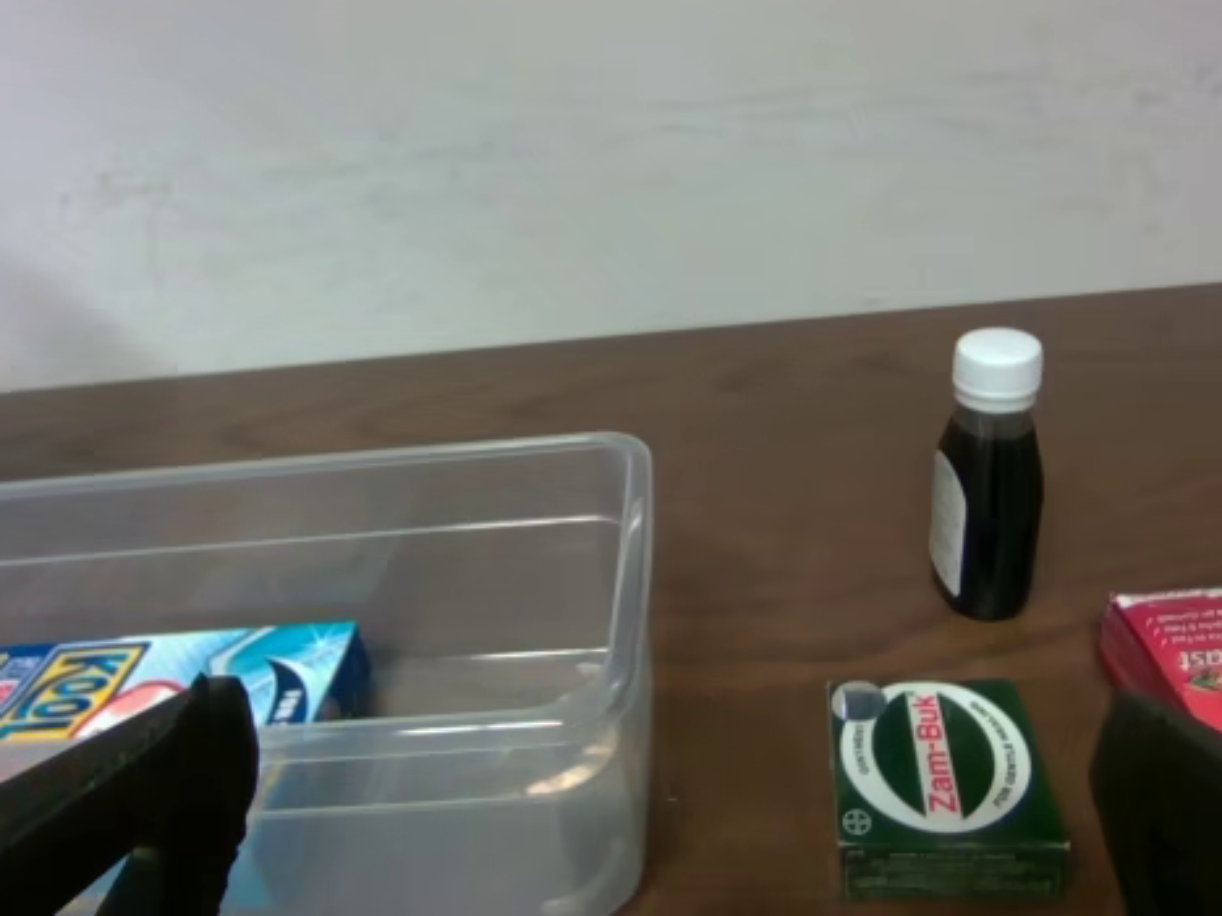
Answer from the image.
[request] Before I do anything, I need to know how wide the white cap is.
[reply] About 1.1in.
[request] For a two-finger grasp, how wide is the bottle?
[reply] About 1.4in.
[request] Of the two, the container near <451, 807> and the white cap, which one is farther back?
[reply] The white cap.
